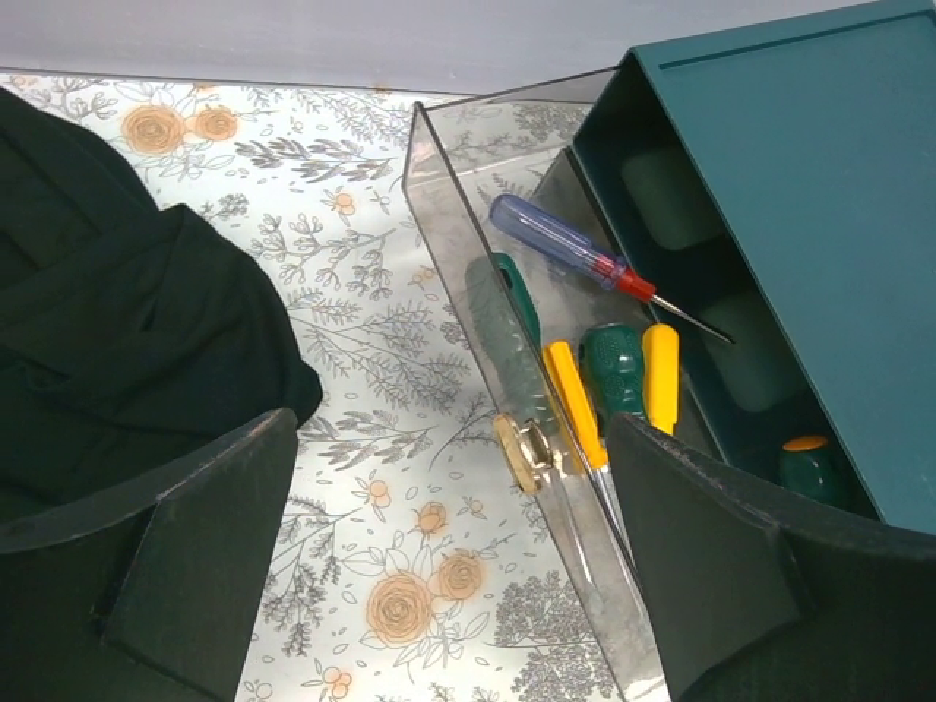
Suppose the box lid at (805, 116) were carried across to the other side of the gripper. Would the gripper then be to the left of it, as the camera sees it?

no

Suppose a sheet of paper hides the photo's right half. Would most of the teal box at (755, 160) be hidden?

yes

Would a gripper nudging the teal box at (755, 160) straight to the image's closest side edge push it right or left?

right

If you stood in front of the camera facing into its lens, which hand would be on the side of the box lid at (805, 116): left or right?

left

